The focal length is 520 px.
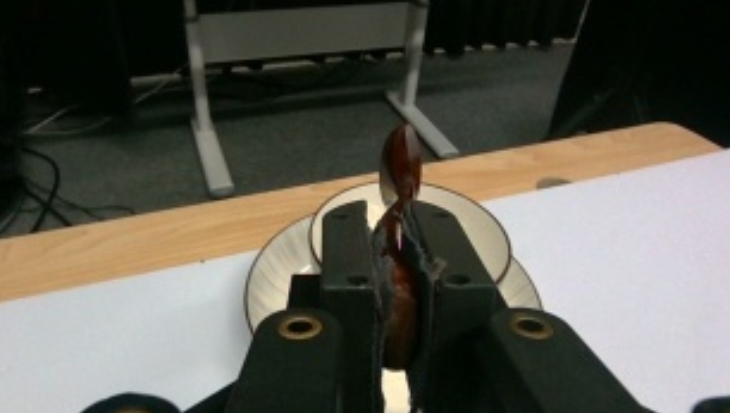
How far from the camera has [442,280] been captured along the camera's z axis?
0.263ft

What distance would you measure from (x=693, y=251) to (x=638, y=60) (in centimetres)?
117.3

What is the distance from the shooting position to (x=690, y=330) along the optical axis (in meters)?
0.358

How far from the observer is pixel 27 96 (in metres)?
1.802

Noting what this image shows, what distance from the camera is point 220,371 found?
297 mm

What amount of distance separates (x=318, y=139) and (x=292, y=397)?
1.715 m

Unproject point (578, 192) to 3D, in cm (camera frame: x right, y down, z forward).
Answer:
(19.3, -1.2, 48.2)

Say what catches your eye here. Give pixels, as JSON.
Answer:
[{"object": "spoon", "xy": [399, 168]}, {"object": "bowl", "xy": [468, 220]}]

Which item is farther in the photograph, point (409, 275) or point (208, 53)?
point (208, 53)

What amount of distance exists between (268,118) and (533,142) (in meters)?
0.935

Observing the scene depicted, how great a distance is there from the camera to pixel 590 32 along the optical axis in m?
1.505

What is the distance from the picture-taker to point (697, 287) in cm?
39.2

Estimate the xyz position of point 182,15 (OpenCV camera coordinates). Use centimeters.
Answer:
(-52.7, -54.9, 148.4)

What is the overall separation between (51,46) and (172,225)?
1522 mm

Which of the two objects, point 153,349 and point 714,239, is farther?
point 714,239

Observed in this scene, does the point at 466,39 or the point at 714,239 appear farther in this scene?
the point at 466,39

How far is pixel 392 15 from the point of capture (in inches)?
68.73

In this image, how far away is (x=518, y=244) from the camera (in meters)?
0.414
